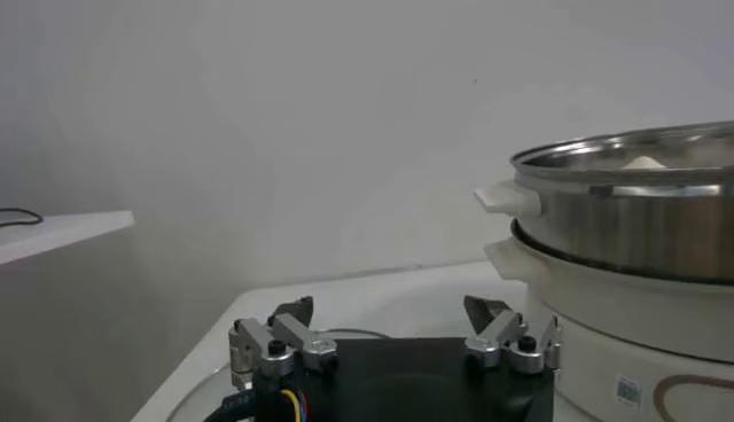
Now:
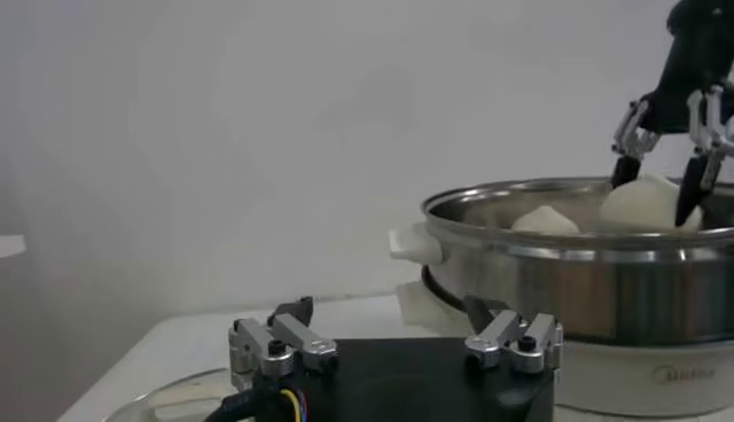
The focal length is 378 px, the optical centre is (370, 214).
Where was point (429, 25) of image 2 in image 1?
out of view
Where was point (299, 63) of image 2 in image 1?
[364, 37]
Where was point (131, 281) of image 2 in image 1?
[216, 256]
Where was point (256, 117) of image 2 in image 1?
[324, 94]
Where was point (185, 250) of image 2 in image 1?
[262, 226]
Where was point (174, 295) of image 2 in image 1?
[255, 268]
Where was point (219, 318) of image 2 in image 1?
[297, 288]
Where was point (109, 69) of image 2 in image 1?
[189, 58]
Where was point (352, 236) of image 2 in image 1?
[421, 207]
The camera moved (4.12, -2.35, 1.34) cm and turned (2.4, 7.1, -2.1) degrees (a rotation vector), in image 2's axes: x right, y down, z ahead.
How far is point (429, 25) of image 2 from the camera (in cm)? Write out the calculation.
In image 1: out of view, so can't triangulate
Depth by eye ~ 64.2 cm
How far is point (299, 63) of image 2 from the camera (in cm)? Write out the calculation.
In image 1: (364, 37)
Lens distortion: small
Without the rotation = (364, 37) rotated by (-2.4, -7.1, 2.1) degrees = (324, 54)
Disparity in x = 324 - 299 = 25 px
Pixels from centre = 324 - 370 = -46 px
Depth = (focal length * move right - pixels from centre * move ahead) / disparity = (378 * 4.12 - (-46) * 1.34) / 25 = (1557.36 - (-61.64)) / 25 = 1619 / 25 = 64.8 cm
